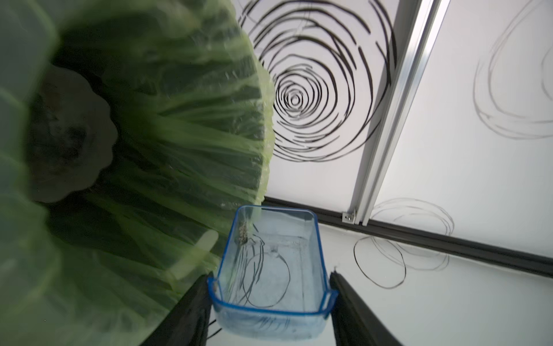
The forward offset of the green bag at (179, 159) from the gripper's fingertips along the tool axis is 16cm.
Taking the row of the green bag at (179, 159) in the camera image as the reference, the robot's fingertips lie below it.
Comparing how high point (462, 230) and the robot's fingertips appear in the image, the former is higher.
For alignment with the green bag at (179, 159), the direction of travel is left.
